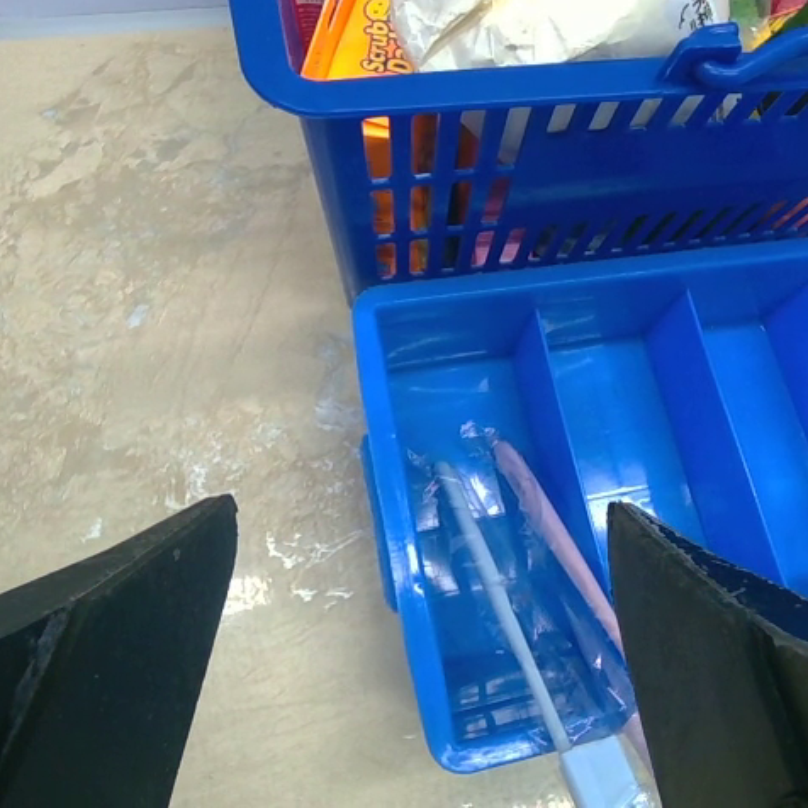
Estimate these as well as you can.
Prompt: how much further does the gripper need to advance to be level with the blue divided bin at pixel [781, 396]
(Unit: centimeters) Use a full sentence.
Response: The blue divided bin at pixel [781, 396] lies ahead of the gripper tips, along the gripper axis, by 18.5cm.

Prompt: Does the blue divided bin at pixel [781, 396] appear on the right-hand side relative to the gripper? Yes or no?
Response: yes

